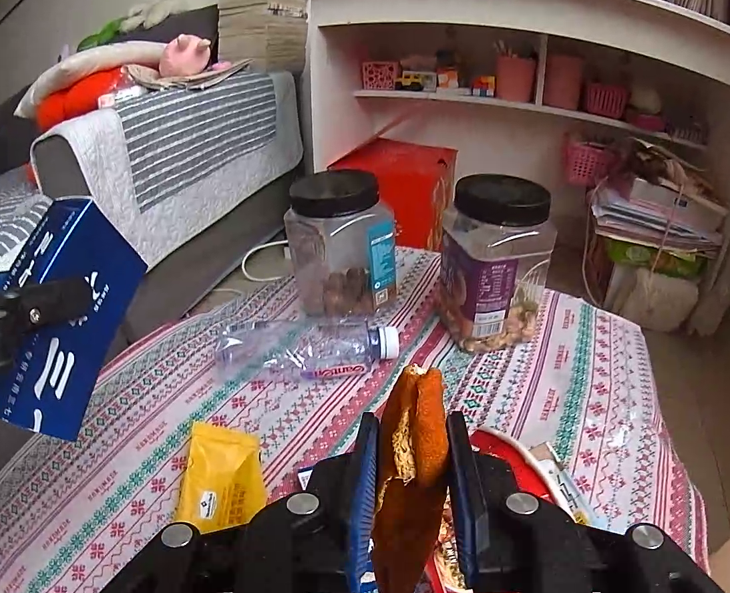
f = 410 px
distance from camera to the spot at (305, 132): 120.5 centimetres.
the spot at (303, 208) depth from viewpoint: 39.7 centimetres.
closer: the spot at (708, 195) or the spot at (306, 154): The spot at (708, 195).
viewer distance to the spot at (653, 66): 77.8 centimetres.
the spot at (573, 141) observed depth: 93.9 centimetres.
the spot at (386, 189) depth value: 94.5 centimetres.
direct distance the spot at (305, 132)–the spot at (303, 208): 92.2 centimetres.
